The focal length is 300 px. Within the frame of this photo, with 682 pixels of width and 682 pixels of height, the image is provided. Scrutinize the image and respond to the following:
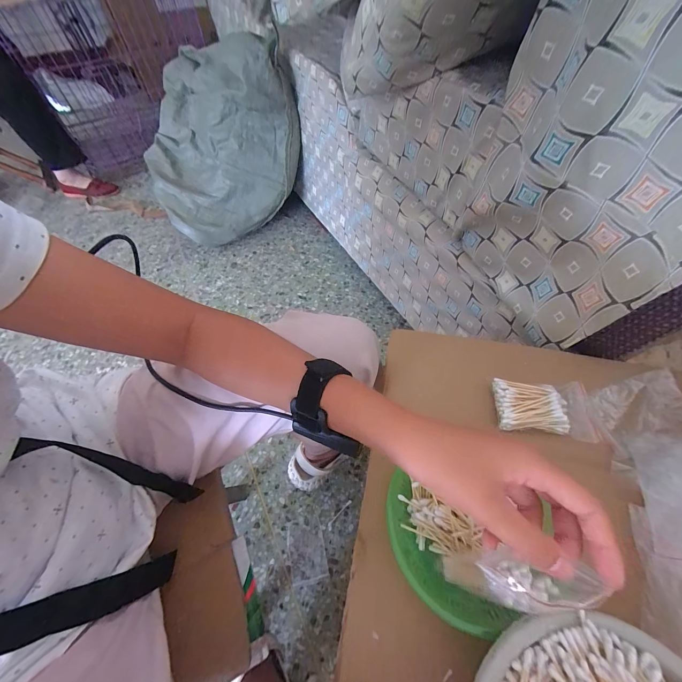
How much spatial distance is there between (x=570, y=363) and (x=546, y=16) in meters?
0.397

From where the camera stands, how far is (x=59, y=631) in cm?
26.1

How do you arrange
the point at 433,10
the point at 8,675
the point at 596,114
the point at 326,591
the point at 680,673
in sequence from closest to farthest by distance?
the point at 680,673 < the point at 8,675 < the point at 596,114 < the point at 433,10 < the point at 326,591

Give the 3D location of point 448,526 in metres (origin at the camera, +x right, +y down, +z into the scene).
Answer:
(0.104, 0.179, 0.288)

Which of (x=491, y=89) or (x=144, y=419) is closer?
(x=144, y=419)

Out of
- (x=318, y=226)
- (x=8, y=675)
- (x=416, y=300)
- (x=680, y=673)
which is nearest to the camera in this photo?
(x=680, y=673)

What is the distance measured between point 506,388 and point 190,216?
1158mm

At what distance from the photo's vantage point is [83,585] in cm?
28.1

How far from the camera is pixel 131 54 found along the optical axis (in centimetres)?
147.9

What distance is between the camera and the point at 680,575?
26.8 cm

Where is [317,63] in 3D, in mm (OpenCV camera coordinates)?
(-66, -769, 827)

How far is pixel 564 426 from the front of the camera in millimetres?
345

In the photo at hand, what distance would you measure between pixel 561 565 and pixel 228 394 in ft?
0.993

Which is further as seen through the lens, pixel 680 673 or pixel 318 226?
pixel 318 226

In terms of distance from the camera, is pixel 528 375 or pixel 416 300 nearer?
pixel 528 375

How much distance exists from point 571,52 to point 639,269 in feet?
0.796

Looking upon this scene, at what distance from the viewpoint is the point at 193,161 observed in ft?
3.642

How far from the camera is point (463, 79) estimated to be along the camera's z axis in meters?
0.485

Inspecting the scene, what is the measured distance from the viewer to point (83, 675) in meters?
0.249

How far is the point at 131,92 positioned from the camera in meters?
1.568

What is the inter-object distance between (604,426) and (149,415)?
534 mm

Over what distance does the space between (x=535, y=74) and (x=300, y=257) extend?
92.9 centimetres

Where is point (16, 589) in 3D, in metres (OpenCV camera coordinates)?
(-0.270, 0.207, 0.249)
